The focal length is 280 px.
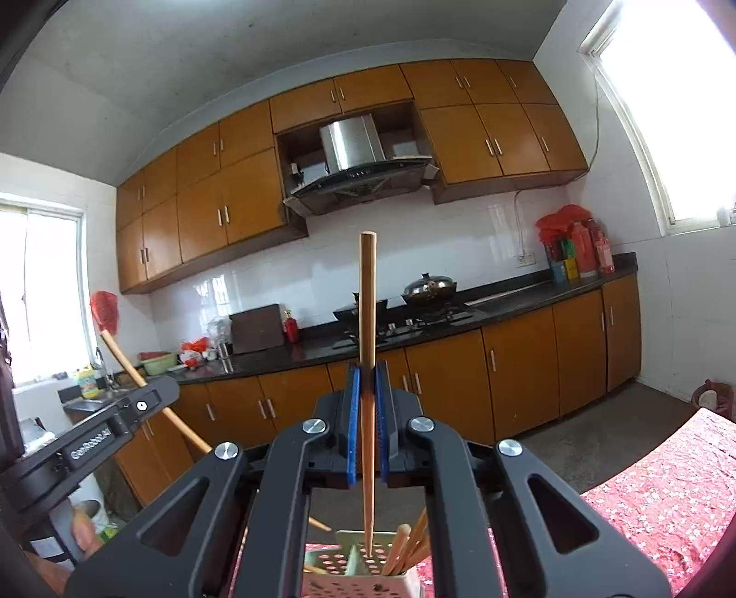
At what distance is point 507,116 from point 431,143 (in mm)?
607

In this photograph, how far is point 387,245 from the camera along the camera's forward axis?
6.185 feet

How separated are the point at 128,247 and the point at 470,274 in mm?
2652

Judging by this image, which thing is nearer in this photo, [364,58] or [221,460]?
[221,460]

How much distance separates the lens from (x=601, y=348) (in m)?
1.214

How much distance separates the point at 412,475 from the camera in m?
0.063

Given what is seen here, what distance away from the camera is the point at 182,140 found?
1.601 metres

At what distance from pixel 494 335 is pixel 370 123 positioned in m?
1.439

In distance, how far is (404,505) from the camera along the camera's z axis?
1.099 meters

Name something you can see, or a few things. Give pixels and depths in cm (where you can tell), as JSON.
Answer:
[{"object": "hood", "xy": [354, 180], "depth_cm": 144.6}, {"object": "wok", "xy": [430, 288], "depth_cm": 148.5}, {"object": "kitchen cabinets", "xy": [460, 382], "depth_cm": 130.0}, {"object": "holder", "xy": [364, 566]}, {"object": "chopstick", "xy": [367, 322]}]

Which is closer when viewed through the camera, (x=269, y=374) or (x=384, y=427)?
(x=384, y=427)

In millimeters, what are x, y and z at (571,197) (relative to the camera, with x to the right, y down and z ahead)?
(1602, -800, 1701)

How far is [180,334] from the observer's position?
2066mm

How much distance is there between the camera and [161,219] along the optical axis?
1.627 meters

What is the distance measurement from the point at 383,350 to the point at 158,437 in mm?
1502

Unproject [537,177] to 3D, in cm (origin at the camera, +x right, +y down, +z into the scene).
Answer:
(112.4, -80.2, 151.0)

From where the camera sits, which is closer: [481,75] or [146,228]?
[481,75]

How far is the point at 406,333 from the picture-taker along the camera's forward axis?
4.527 ft
